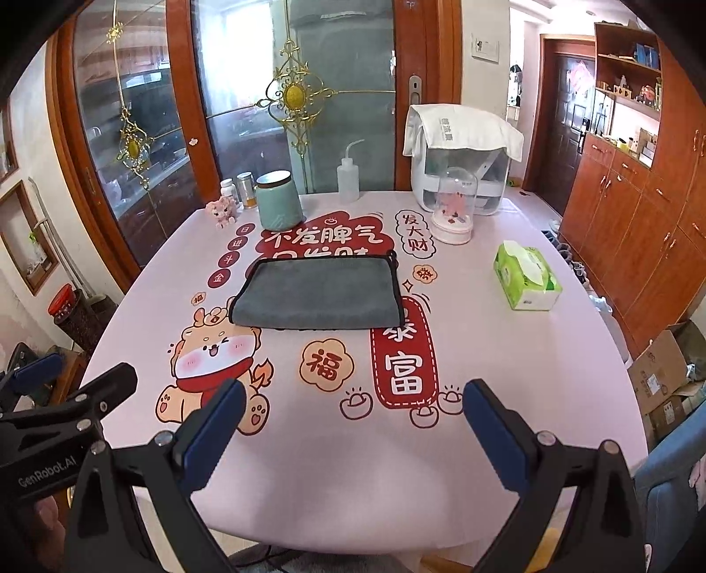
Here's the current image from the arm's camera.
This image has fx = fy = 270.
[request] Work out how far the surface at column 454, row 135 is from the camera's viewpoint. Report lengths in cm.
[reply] Somewhere near 51.5 centimeters.
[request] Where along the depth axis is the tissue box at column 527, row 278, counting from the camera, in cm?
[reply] 41.1 centimeters, roughly.
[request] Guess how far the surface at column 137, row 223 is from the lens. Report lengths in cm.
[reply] That's 92.9 centimeters.
